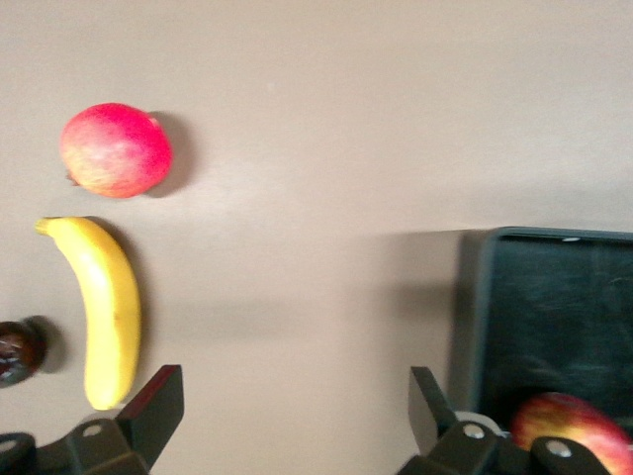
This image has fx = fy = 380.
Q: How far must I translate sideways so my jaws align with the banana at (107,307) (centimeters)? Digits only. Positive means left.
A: 17.8
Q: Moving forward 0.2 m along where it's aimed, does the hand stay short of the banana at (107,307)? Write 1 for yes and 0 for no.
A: 0
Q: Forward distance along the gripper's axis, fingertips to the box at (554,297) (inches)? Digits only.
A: 6.0
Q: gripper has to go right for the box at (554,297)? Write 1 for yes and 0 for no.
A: 1
